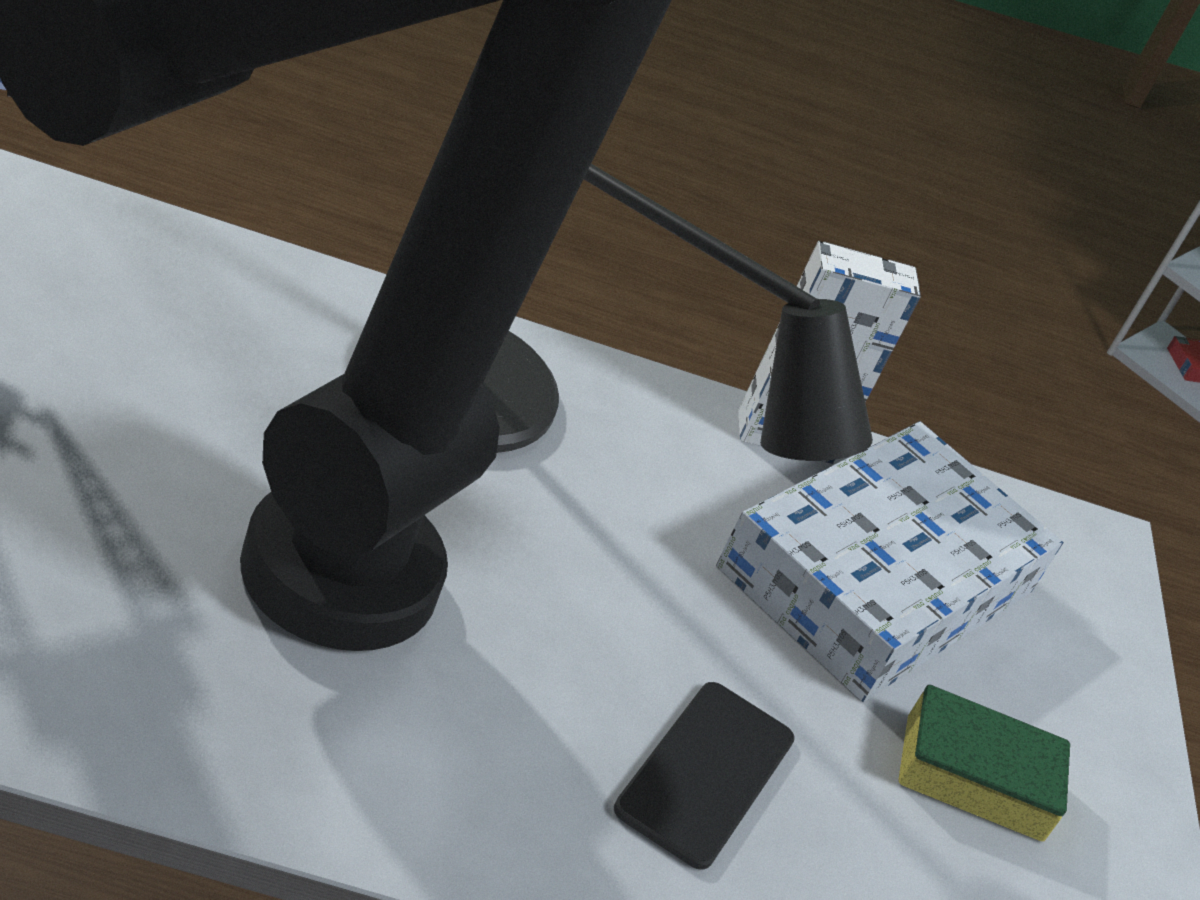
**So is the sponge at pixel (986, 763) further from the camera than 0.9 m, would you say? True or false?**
true

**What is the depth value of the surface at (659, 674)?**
approx. 1.37 m

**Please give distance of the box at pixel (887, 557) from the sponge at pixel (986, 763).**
approx. 0.17 m

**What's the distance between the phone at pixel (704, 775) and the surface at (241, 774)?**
approx. 0.30 m

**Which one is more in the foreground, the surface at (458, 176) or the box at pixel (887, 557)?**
the surface at (458, 176)

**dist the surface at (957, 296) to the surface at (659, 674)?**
approx. 2.13 m

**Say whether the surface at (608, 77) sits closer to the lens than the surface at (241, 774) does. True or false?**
true

